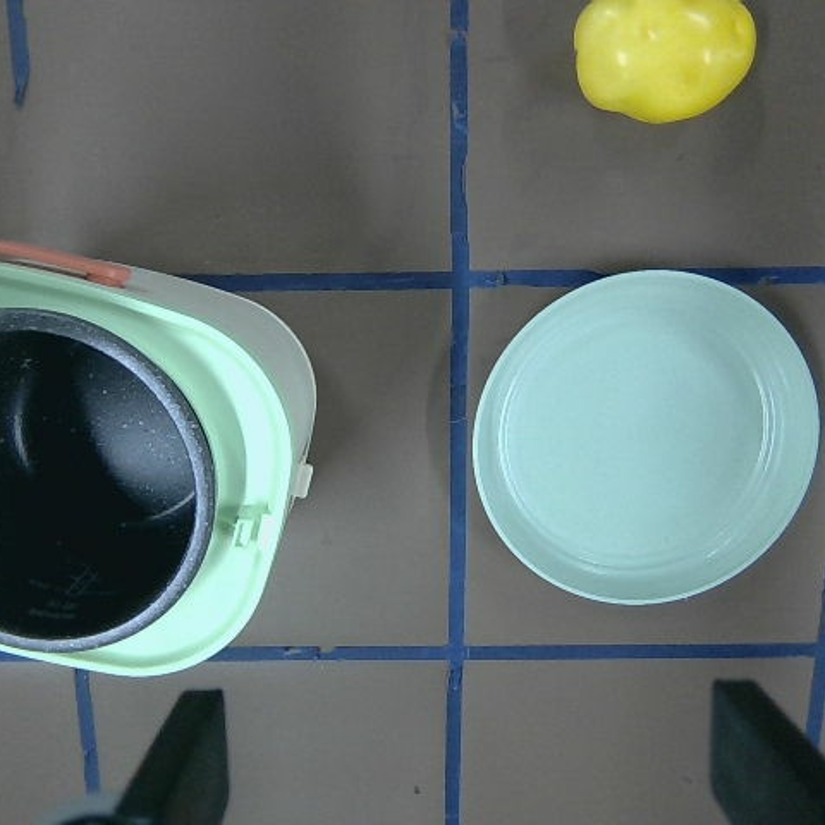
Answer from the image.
Pointing the TCP at the mint-green plate at column 647, row 433 means moving it in the image up.
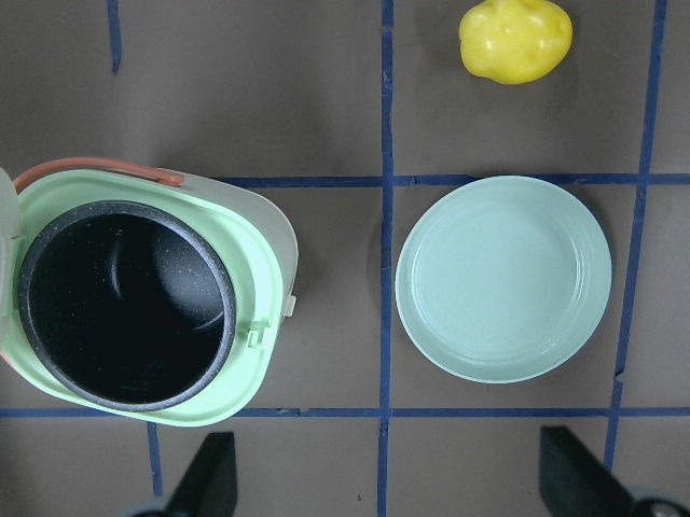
Pointing the TCP at the lid at column 8, row 194 means moving it in the image up.
